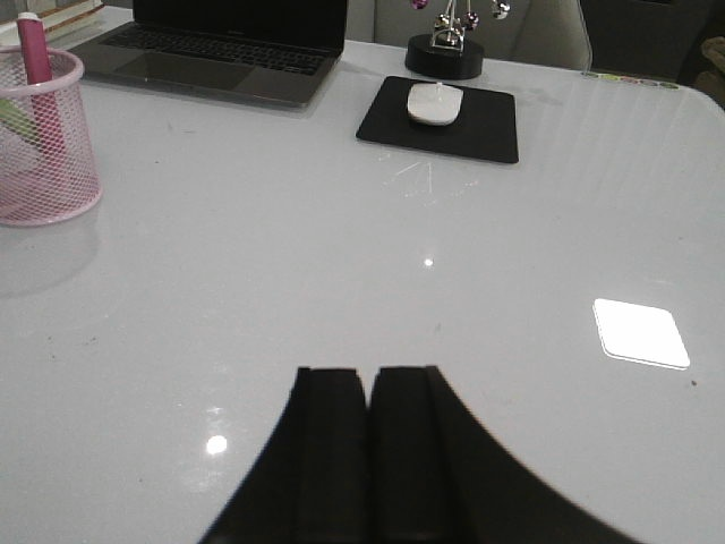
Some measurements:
> Find the depth of pixel column 43, row 502.
(A) 12.4 cm
(B) 24.0 cm
B
> Distance from camera: which is greater, pixel column 676, row 207 or pixel column 385, row 69?
(A) pixel column 385, row 69
(B) pixel column 676, row 207
A
> What's the depth to pixel column 680, row 112?
(A) 524.9 cm
(B) 270.2 cm
(C) 139.1 cm
(D) 71.6 cm
D
> How far into the scene is pixel column 272, row 303, counting from the camera?
(A) 125.9 cm
(B) 66.8 cm
(C) 35.4 cm
C
